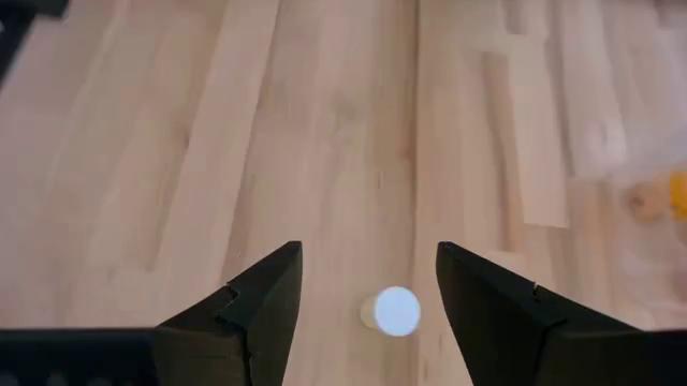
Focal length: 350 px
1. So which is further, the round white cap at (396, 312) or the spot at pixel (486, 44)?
the spot at pixel (486, 44)
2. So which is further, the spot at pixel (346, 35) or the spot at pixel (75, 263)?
the spot at pixel (346, 35)
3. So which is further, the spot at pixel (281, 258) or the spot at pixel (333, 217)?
the spot at pixel (333, 217)
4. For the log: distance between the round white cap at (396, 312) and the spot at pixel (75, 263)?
8.5 inches
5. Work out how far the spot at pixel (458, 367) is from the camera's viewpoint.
9.6 inches
